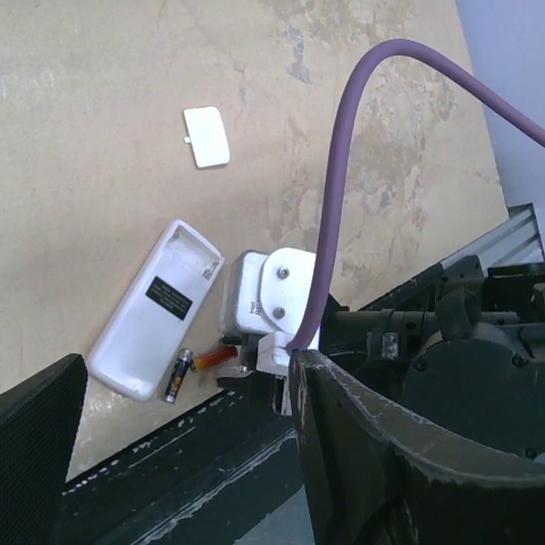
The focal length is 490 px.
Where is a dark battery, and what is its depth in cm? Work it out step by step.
Position in the image: (183, 362)
Edge pixels: (169, 402), (188, 349)
Span in pixels = √((188 - 169)² + (402 - 349)²) = 56 px
Real span ≈ 4.1 cm
Distance from the camera = focal length · real span / span in pixels = 490 · 4.1 / 56 = 35.9 cm
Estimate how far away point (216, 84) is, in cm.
42.0
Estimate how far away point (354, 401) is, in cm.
10.0
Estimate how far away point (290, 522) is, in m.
0.424
